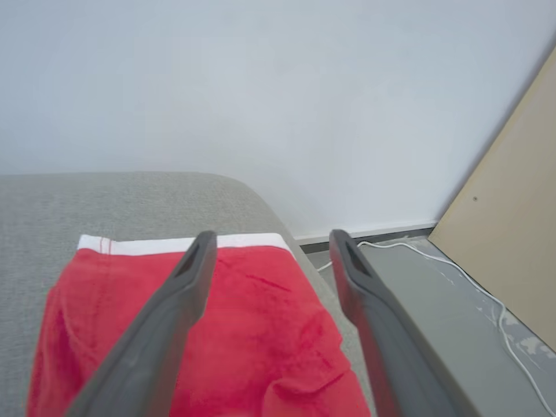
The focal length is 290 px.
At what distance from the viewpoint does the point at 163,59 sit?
400 millimetres

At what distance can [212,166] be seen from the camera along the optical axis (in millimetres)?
537

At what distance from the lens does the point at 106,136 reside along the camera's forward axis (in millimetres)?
428

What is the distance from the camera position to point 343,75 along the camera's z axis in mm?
535

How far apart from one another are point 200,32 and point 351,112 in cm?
33.4

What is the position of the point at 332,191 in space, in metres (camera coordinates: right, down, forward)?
(0.136, -0.043, 0.707)

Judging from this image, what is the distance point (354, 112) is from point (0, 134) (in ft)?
1.934

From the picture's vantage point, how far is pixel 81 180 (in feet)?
0.871

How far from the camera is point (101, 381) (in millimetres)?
56

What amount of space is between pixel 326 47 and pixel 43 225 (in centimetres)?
48.0

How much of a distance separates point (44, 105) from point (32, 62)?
0.177ft

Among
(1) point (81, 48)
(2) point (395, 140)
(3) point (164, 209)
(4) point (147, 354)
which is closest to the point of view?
(4) point (147, 354)

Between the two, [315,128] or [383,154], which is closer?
[315,128]

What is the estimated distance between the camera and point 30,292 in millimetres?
166

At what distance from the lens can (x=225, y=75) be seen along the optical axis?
447 millimetres

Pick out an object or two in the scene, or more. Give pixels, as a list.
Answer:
- red garment [259,325]

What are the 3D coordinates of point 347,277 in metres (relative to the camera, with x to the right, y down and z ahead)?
(0.021, 0.020, 0.084)

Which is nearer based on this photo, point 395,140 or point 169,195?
point 169,195
